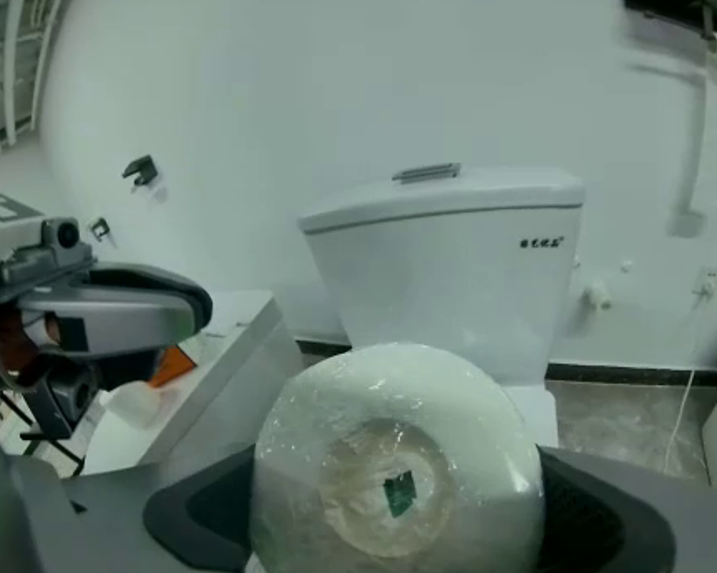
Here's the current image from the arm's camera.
Query: Looking from the camera, how much further away is point (282, 143) than the cistern located at (442, 256) (m)? Round it. Tell me briefly.
Result: It's 0.38 meters farther away.
Query: Do you think point (346, 291) or point (329, 328) is closer to the camera? Tell me briefly.
Result: Point (346, 291) is closer.
Query: Point (611, 276) is less than 0.9 meters from camera, true? Answer yes or no.
Result: Yes.
Query: distance from camera to point (404, 246) (m)? Round it. Tell me briefly.
Result: Roughly 0.31 meters from the viewpoint.
Query: How far does point (465, 492) lie from the point of view of this shot (m)? Round it. Tell me briefly.
Result: The camera is 0.05 meters from point (465, 492).
Query: What depth does the camera see point (384, 142) at (m)? Round it. Tell me briefly.
Result: About 0.56 meters from the camera.
